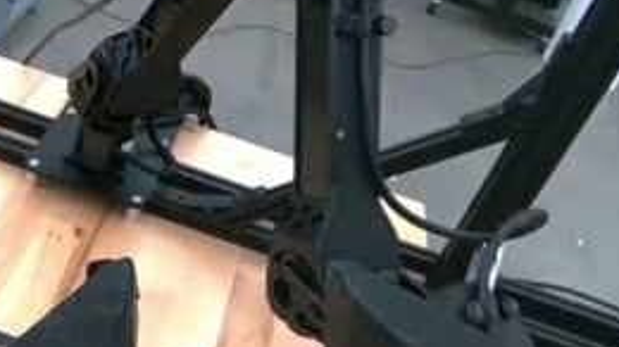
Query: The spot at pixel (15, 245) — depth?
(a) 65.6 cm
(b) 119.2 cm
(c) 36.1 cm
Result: a
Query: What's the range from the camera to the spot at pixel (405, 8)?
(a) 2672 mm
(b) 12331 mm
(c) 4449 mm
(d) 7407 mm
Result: c
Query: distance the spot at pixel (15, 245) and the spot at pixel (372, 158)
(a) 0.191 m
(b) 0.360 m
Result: b
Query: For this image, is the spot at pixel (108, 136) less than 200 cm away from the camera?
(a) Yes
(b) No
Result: a
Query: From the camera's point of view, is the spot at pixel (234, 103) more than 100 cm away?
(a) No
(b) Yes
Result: b
